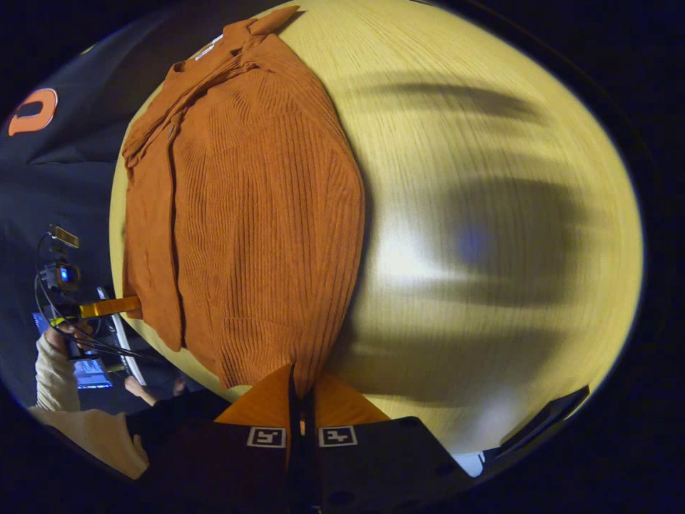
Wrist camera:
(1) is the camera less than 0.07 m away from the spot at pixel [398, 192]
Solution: No.
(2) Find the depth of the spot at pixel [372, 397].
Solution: 11.8 cm.
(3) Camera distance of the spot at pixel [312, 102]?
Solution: Roughly 11.4 cm from the viewpoint.
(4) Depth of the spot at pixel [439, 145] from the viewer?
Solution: It's roughly 9.7 cm from the lens.
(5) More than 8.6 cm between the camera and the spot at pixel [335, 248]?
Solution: Yes.
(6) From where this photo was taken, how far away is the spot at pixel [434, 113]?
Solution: The spot at pixel [434, 113] sits about 9.5 cm away.
